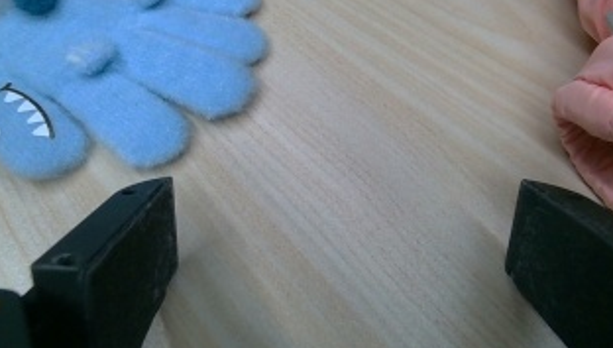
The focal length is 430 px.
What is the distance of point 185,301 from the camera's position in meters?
0.099

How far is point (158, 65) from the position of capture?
123mm

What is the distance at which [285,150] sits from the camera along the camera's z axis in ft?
0.390

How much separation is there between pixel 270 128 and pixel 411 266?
0.053m

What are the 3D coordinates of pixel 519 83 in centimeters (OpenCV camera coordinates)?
(6.5, -2.8, 13.1)

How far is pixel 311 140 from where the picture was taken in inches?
4.74

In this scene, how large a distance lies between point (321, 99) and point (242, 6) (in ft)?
0.142

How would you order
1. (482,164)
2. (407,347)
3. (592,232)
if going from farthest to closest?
1. (482,164)
2. (407,347)
3. (592,232)

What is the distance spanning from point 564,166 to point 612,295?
6.4cm

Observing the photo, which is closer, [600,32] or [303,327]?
[303,327]

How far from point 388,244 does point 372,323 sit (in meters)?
0.019

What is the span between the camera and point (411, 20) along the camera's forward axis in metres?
0.144

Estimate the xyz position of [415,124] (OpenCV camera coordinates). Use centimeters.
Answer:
(3.1, -1.4, 12.3)

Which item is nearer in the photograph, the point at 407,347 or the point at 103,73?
the point at 407,347

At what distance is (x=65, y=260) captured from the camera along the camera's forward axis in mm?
59

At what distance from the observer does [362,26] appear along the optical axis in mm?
142

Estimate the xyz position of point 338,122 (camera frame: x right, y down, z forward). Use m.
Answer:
(0.009, -0.015, 0.123)

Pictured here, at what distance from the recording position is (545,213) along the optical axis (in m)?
0.077

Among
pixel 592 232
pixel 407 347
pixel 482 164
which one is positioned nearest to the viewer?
pixel 592 232

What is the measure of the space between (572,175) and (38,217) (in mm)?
142

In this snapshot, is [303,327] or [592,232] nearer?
[592,232]

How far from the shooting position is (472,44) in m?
0.139

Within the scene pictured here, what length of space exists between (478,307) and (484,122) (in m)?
0.053
